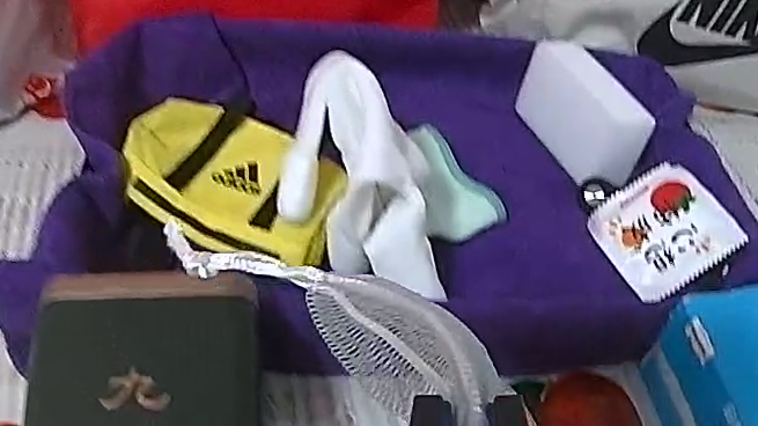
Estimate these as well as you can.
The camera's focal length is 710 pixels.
[request] If air were blown at the white sponge block at pixel [583, 103] from the outside inward toward the photo's middle, which way would the white sponge block at pixel [583, 103] be pushed, left or right?
[reply] left
[request] Seen from the reverse side of a transparent slide of this photo, which side of the white sponge block at pixel [583, 103] is the yellow sock at pixel [207, 173] on: left or right?
[reply] right
